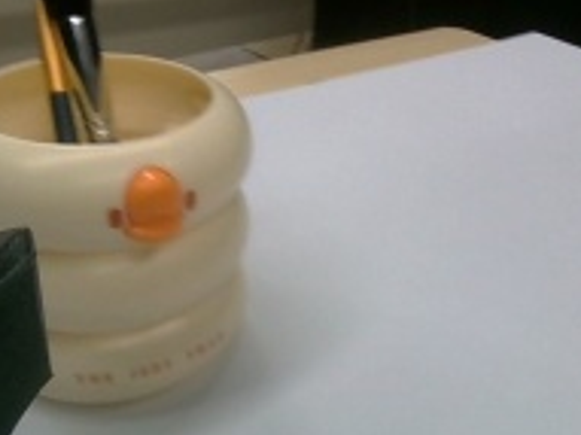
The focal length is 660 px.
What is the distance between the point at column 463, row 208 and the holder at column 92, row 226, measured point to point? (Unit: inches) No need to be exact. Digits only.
9
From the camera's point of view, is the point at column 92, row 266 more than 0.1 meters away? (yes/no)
Yes.
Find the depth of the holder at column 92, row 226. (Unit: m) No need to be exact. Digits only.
0.19
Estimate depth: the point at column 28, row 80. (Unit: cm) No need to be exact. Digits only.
24
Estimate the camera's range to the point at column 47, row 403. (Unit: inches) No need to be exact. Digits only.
9
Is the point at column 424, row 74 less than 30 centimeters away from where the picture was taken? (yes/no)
No.
